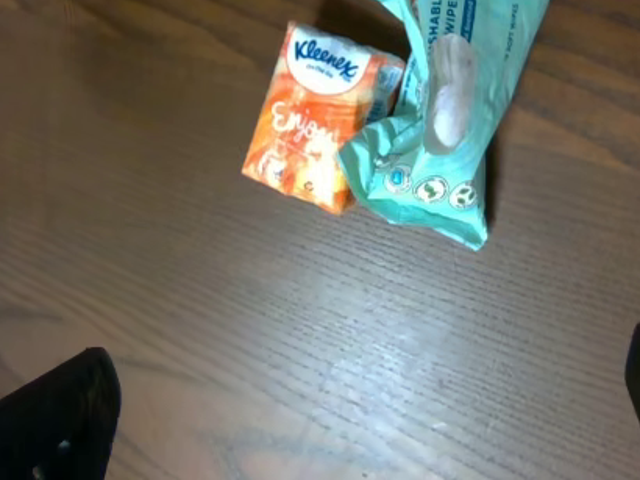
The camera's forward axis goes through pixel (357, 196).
1. If the gripper had to move its fingertip point to the small orange Kleenex tissue pack, what x, y, z displacement in m along the camera axes (x right, y up, z backward) would that be?
(-0.017, 0.069, -0.121)
2. Assuming camera axes x right, y up, z backward, what's the position vector of the crumpled teal plastic wipes packet with respect to the gripper fingertips, in m?
(0.034, 0.075, -0.095)
